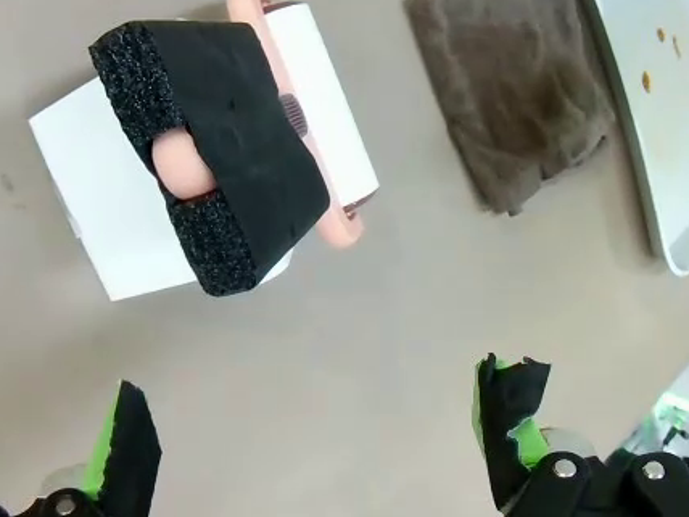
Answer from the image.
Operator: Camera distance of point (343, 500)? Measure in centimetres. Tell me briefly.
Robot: Maybe 37.0 centimeters.
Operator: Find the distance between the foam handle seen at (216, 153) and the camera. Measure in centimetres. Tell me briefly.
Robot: Somewhere near 15.5 centimeters.
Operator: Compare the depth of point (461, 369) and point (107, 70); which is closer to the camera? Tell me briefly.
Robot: Should be point (107, 70).
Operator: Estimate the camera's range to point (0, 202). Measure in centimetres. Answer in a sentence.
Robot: It's 25.4 centimeters away.
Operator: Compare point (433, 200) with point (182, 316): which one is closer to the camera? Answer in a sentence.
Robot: Point (182, 316) is nearer.
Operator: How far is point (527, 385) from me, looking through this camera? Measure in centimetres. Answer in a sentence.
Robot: It's 12.6 centimeters away.
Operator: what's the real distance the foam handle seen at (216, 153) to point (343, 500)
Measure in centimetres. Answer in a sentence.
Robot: They're about 29.1 centimeters apart.
